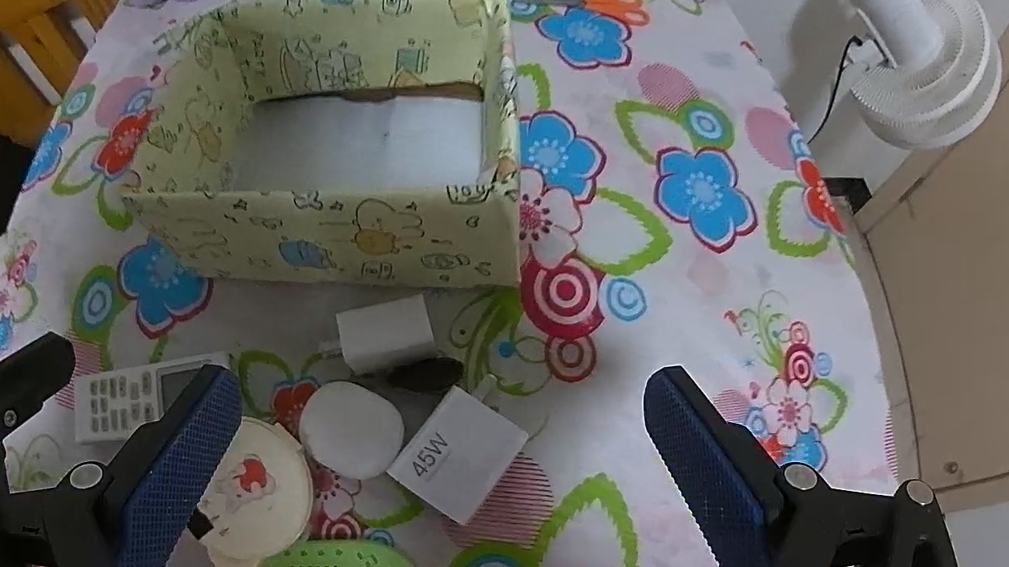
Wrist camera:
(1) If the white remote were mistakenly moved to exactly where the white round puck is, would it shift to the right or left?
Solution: right
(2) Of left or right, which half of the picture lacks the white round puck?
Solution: right
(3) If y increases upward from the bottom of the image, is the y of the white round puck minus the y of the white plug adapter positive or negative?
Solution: negative
